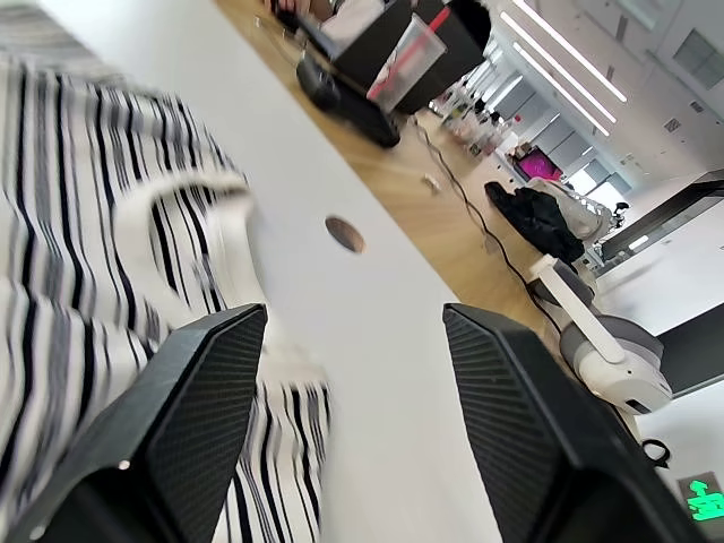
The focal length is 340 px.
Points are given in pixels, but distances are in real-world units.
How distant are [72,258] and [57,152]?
0.07 meters

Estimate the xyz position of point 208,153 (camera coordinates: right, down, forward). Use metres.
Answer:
(-0.116, -0.106, 0.265)

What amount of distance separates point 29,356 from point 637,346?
25.52 inches

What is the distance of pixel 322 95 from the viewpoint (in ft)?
1.61

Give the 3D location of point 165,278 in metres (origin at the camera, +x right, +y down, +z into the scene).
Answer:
(-0.096, -0.006, 0.170)

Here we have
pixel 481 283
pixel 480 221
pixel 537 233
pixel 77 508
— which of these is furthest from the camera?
pixel 537 233

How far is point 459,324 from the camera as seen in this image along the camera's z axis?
0.09 metres

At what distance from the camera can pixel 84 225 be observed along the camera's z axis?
16.3 centimetres

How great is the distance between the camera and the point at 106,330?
137 millimetres

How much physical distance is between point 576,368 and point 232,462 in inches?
22.41

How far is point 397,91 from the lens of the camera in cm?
68.6

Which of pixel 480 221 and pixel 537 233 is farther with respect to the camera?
pixel 537 233

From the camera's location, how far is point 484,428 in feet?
0.25

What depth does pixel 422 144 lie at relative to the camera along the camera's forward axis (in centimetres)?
83.2

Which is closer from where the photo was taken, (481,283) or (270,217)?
(270,217)

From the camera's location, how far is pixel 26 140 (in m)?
0.17

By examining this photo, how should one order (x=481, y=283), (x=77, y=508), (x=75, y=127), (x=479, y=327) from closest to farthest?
(x=77, y=508) < (x=479, y=327) < (x=75, y=127) < (x=481, y=283)

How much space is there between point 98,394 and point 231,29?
21.06 inches

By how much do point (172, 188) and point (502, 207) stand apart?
3.137ft

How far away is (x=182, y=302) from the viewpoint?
0.549 feet

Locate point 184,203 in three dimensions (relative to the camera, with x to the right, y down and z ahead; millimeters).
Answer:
(-109, -55, 213)

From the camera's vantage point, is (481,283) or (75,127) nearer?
(75,127)

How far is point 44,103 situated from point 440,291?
34.4 cm
